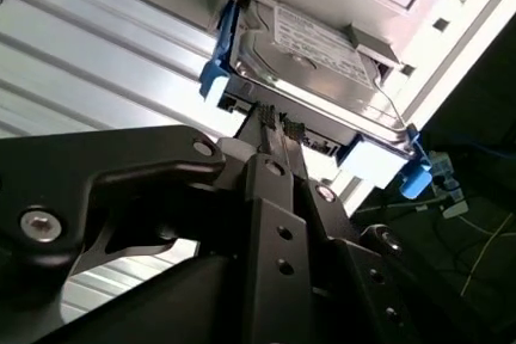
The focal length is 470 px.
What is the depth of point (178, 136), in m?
0.112
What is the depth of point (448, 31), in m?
0.345
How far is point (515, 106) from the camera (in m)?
1.234
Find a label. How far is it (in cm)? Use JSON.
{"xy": [303, 37], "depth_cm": 27.7}
